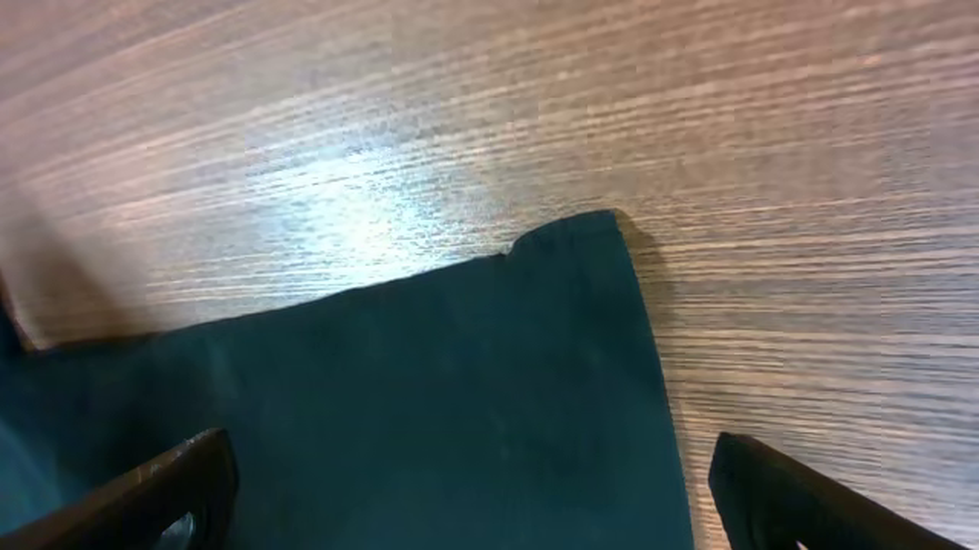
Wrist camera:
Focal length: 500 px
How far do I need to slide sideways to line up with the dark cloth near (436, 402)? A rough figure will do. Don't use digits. Two centimetres left
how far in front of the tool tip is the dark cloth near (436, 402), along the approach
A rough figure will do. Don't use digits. Eight centimetres
